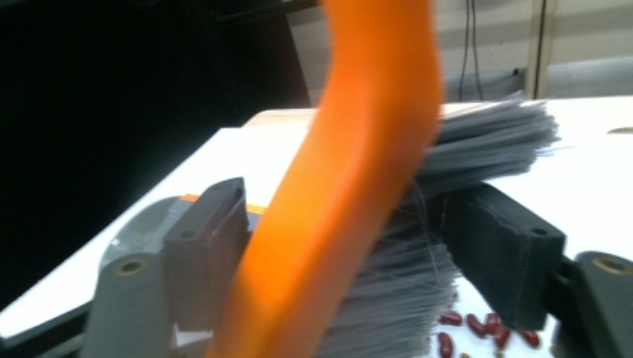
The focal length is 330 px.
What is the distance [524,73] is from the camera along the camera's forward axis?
126.7 centimetres

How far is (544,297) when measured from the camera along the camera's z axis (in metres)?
0.07

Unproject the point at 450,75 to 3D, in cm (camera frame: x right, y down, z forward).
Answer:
(54.7, -42.0, 131.7)

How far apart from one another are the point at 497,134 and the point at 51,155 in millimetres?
873

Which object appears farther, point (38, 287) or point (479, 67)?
point (479, 67)

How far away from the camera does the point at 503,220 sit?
0.238ft

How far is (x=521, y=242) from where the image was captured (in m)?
0.07

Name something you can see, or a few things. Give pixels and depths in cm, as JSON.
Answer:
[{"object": "orange handle", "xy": [351, 185], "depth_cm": 6.7}]

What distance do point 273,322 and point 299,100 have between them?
4.324 ft

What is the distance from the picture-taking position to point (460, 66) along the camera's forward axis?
128.0 centimetres

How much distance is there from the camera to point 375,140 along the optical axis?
0.07 meters

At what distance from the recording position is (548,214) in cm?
24.6

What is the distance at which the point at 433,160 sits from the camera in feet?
0.28

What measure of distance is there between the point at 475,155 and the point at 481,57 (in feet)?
4.56

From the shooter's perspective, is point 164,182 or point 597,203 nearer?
point 597,203

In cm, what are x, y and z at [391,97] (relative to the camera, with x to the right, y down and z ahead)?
(1.5, -1.6, 6.5)

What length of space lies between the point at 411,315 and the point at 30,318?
0.42 m
